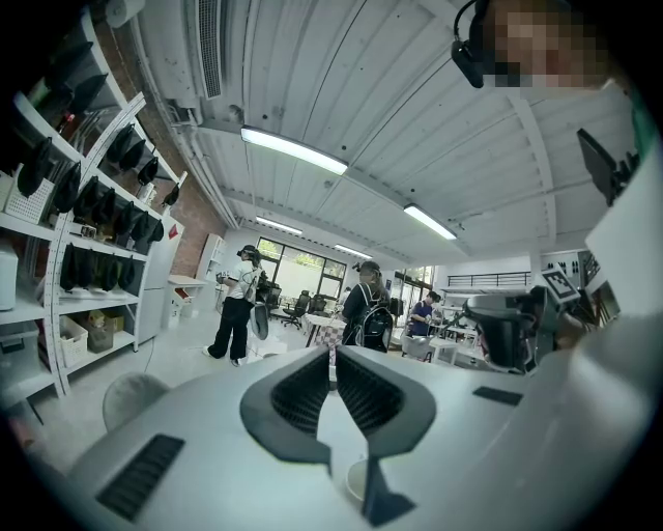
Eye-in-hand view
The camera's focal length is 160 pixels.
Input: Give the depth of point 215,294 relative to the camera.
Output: 3922 mm
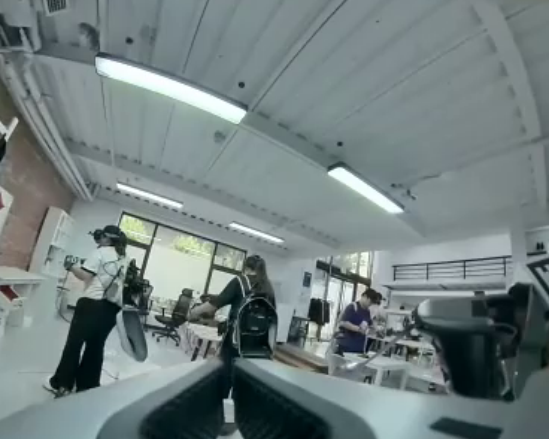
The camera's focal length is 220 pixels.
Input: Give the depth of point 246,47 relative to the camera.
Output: 1576 mm
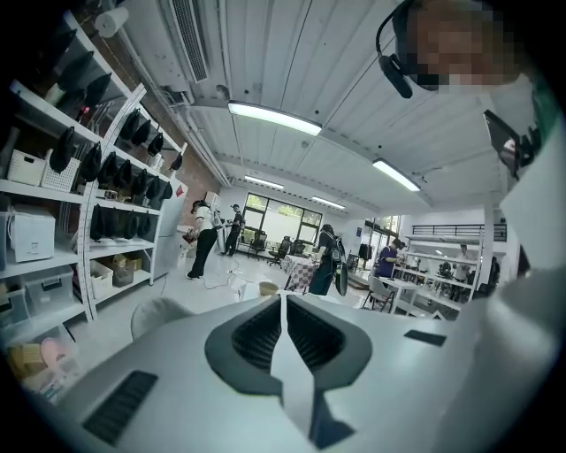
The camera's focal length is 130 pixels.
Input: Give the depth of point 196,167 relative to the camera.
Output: 3120 mm
